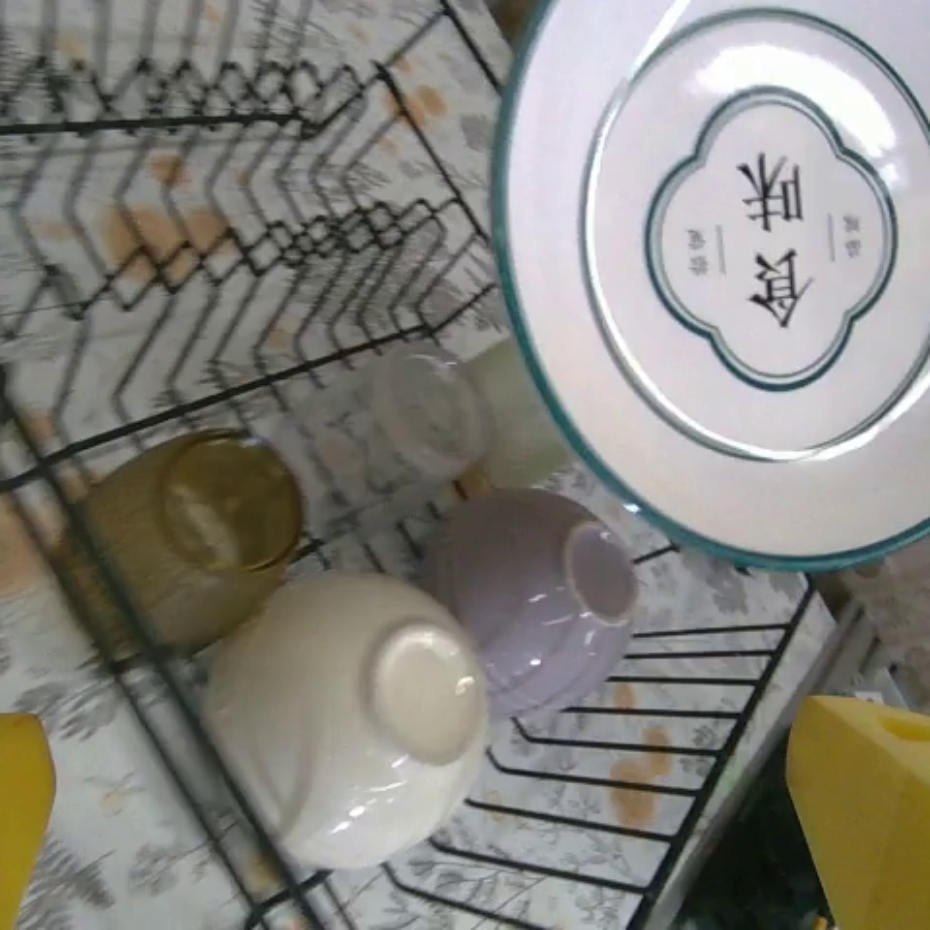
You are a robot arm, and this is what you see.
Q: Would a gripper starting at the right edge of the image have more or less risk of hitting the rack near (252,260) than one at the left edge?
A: Less
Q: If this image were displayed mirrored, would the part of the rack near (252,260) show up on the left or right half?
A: Right
